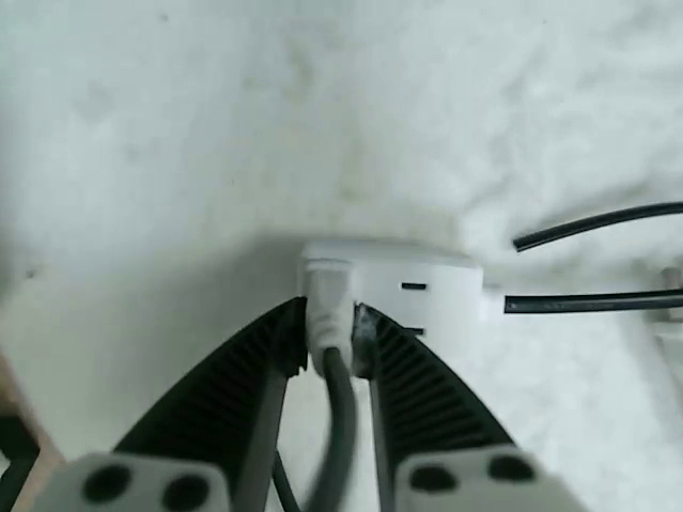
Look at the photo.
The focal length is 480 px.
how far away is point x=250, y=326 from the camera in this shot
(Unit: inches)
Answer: It's about 4.8 inches away.
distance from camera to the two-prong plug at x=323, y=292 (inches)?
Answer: Roughly 5.2 inches.
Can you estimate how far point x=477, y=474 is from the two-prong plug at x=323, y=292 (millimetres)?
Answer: They're about 66 millimetres apart.
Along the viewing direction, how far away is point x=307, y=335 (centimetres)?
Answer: 12.8 centimetres from the camera.
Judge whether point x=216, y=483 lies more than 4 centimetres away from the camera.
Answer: Yes.
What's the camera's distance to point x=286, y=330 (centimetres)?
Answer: Depth: 12.4 centimetres.
